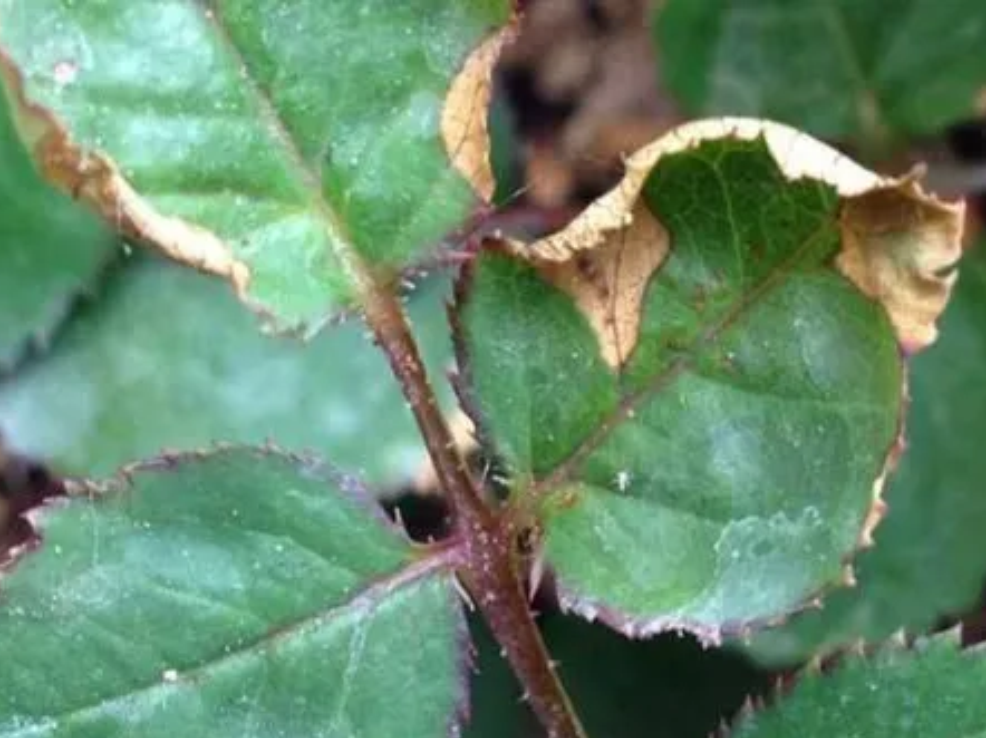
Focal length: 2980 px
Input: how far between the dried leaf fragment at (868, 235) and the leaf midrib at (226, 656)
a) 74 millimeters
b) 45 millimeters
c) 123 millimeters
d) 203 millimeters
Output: b
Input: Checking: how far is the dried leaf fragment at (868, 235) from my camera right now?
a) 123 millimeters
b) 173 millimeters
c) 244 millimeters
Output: b
